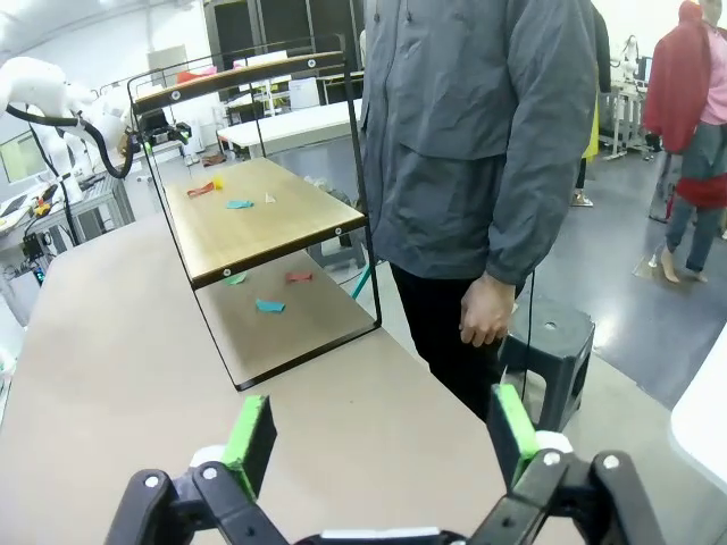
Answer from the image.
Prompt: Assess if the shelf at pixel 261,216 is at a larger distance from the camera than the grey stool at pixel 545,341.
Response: no

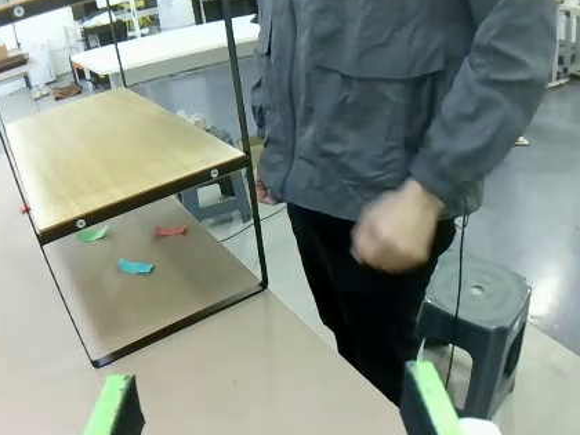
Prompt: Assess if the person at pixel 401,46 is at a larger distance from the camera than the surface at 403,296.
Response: no

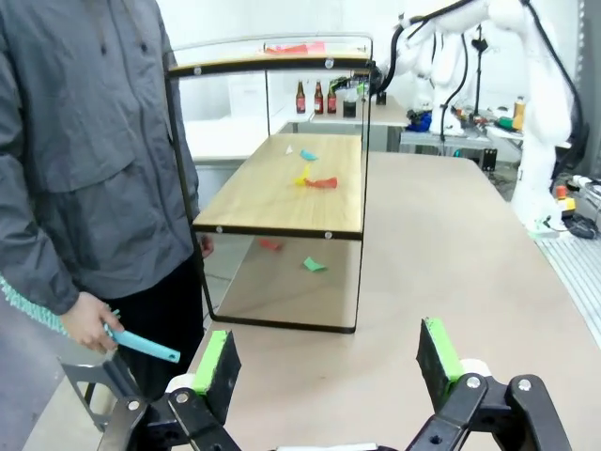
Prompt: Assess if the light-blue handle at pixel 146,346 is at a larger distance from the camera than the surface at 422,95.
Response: no

